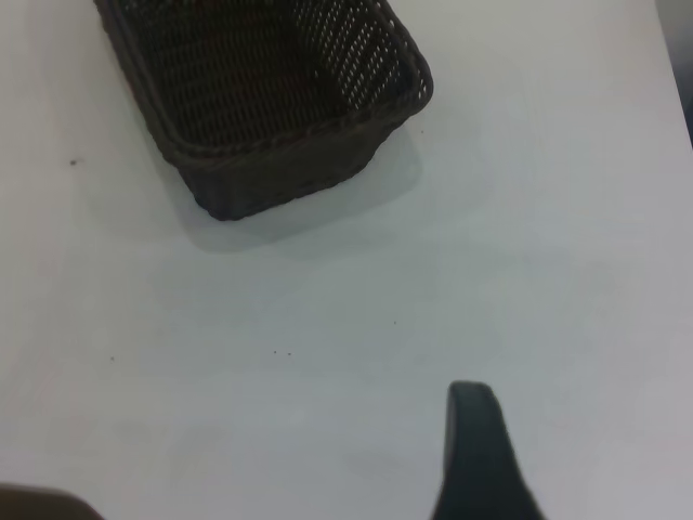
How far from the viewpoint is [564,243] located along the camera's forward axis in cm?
52.0

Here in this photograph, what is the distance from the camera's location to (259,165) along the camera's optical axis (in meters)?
0.418

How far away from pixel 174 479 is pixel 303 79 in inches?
13.56

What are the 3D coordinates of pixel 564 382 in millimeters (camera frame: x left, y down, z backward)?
(-156, 82, -461)

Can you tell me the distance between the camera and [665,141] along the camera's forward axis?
22.97 inches

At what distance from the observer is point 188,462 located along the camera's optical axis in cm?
41.5

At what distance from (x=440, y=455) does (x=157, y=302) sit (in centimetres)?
22.1

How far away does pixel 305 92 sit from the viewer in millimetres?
567

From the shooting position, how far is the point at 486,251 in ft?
1.676

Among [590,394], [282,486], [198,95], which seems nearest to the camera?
[282,486]

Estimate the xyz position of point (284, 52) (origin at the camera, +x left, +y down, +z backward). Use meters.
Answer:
(0.050, -0.190, -0.589)

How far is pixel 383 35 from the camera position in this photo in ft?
1.604

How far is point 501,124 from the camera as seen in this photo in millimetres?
580

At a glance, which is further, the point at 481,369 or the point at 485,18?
the point at 485,18

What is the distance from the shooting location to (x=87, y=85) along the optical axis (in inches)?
22.22

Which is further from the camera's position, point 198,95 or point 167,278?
point 198,95

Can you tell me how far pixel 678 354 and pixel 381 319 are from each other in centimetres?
21.5

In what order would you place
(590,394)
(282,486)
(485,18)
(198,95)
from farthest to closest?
(485,18), (198,95), (590,394), (282,486)

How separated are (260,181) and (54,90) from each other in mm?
231

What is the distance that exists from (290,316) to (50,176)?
0.728 ft

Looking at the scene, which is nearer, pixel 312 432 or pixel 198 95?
pixel 312 432

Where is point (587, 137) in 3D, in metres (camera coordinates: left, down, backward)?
(-0.215, -0.112, -0.580)

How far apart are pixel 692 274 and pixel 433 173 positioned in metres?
0.214
